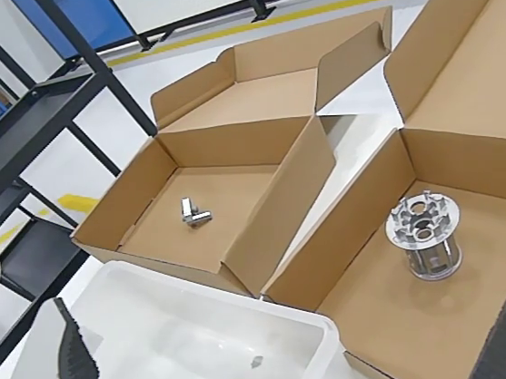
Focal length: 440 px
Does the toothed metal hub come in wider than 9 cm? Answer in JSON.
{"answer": false}

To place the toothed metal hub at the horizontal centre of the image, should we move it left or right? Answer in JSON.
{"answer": "left"}

